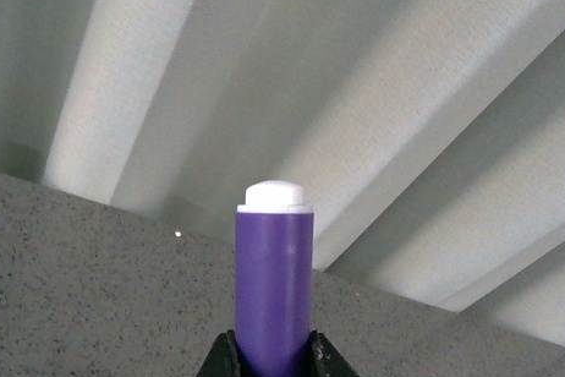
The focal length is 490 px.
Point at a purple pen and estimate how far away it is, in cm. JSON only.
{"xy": [273, 218], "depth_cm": 8.7}
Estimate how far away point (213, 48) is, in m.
0.27
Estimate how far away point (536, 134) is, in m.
0.34
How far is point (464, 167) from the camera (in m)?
0.37
